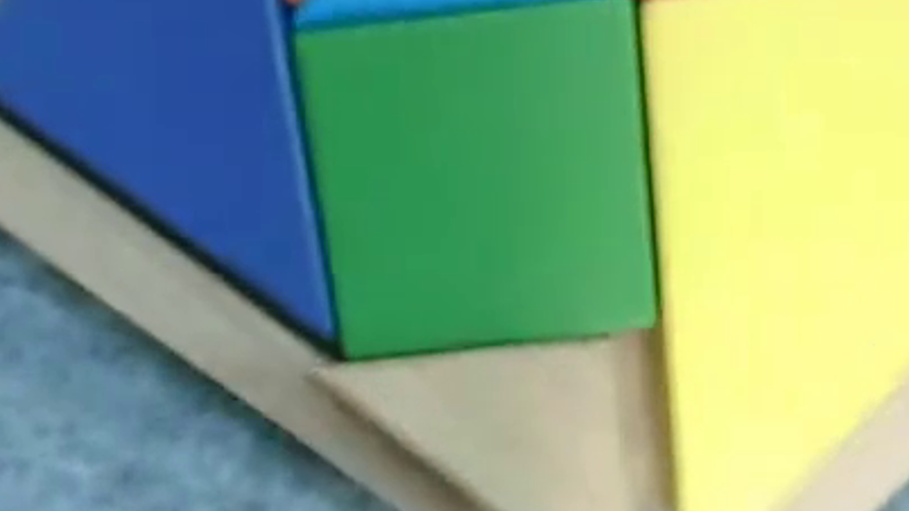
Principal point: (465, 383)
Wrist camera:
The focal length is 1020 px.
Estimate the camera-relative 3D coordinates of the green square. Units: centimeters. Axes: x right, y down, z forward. (0.1, -2.6, 10.7)
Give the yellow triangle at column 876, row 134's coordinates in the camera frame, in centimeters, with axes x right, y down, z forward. (4.3, -2.6, 10.7)
